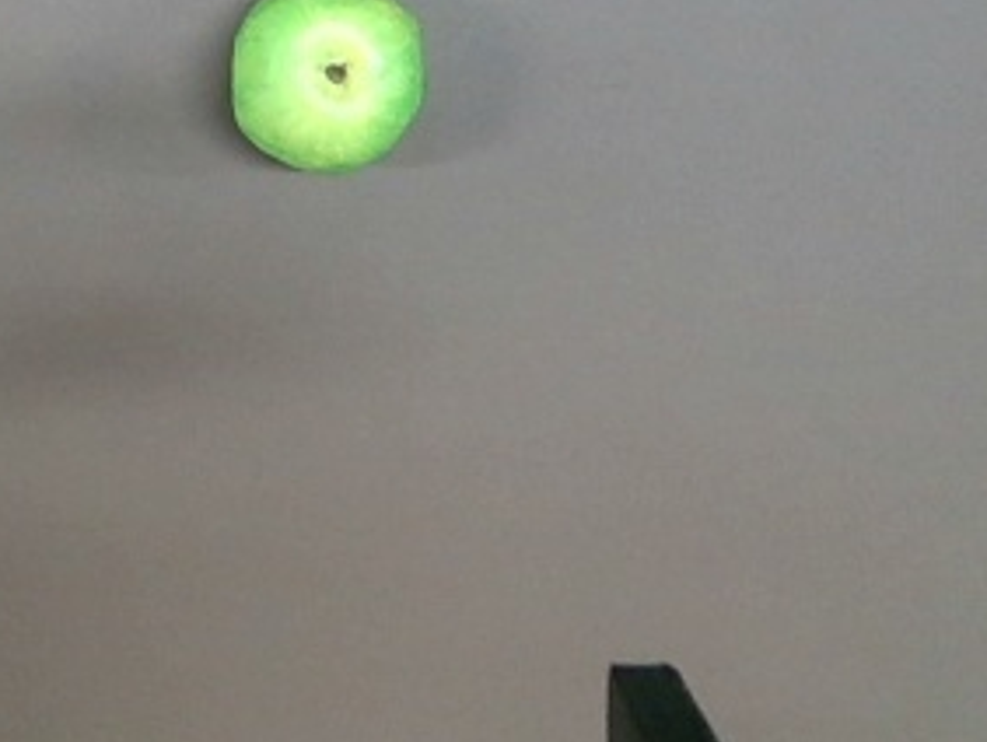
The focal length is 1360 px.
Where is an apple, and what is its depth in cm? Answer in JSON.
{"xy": [327, 71], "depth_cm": 50.8}
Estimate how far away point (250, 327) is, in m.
0.595
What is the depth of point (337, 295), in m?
0.592
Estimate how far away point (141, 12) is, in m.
0.567
